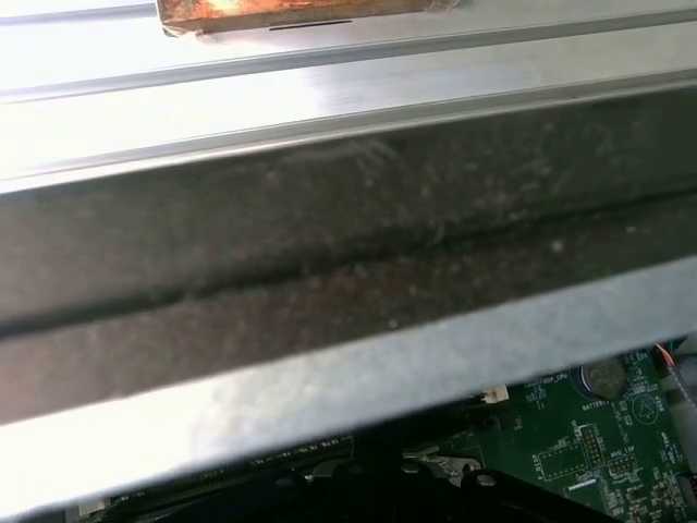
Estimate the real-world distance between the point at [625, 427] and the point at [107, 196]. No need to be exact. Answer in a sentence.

The Euclidean distance from the point at [625, 427] to the point at [107, 196] measures 22cm.

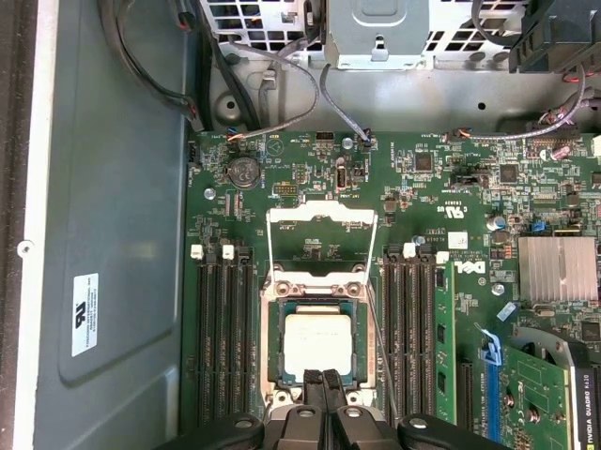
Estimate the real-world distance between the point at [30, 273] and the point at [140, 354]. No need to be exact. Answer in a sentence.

The Euclidean distance from the point at [30, 273] to the point at [140, 354] measures 10cm.

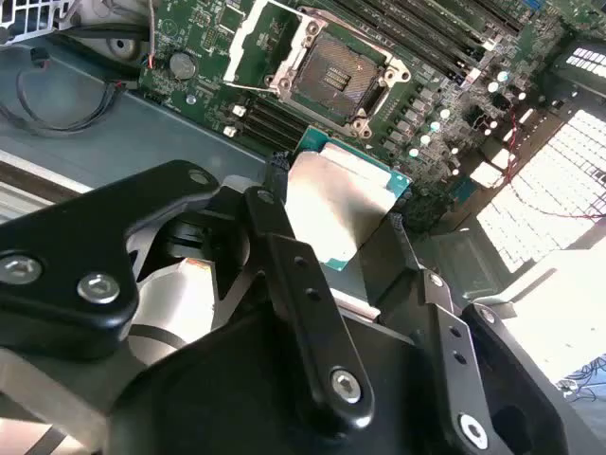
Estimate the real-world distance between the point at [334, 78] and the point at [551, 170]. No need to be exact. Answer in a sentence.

The Euclidean distance from the point at [334, 78] to the point at [551, 170] measures 18cm.

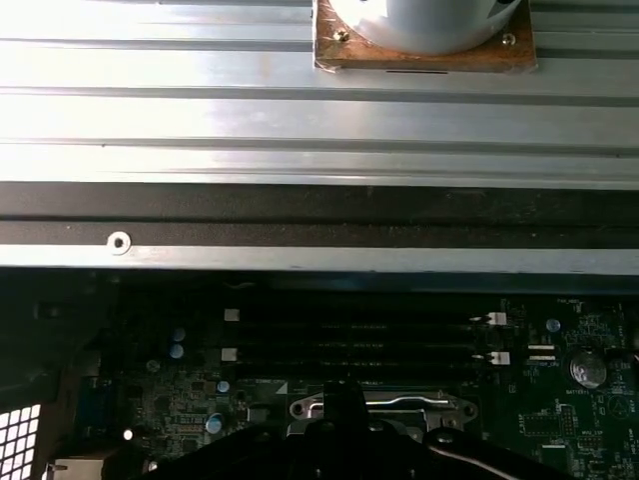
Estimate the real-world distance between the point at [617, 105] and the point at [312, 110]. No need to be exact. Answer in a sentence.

The Euclidean distance from the point at [617, 105] to the point at [312, 110] measures 22cm.

